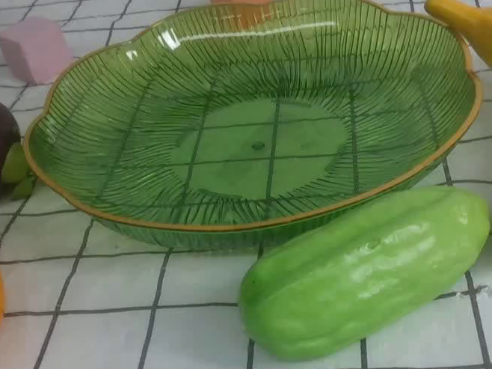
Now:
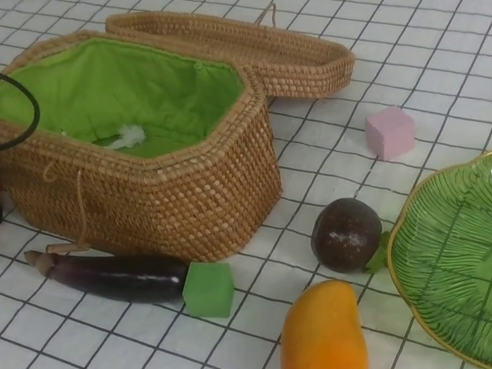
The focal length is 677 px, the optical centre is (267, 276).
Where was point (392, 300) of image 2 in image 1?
[57, 218]
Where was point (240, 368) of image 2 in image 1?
out of view
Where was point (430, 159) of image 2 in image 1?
hidden
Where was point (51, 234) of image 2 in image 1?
out of view
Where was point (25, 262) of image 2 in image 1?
out of view
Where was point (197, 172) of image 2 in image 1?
out of view
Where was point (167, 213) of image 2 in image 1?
out of view
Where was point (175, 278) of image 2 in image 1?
out of view
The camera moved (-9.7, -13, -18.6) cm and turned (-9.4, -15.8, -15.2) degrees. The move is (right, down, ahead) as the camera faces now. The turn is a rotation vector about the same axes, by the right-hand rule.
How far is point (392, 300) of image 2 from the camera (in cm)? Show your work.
Same point in image 1: (57, 218)
Lens distortion: small
With the camera's turn undone = (57, 218) rotated by (9.4, 15.8, 15.2) degrees = (282, 80)
Shift in y = 80 − 300 = -220 px
Pixels from centre = 80 − 276 = -196 px
Depth = (focal length × move down − pixels from centre × move ahead) ÷ shift = (677 × (-13) − (-196) × (-18.6)) ÷ (-220) = (-8801 − 3645.6) ÷ (-220) = -12446.6 ÷ (-220) = 56.6 cm
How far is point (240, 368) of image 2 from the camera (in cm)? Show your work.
Same point in image 1: out of view, so can't triangulate
Depth by eye ≈ 54.7 cm
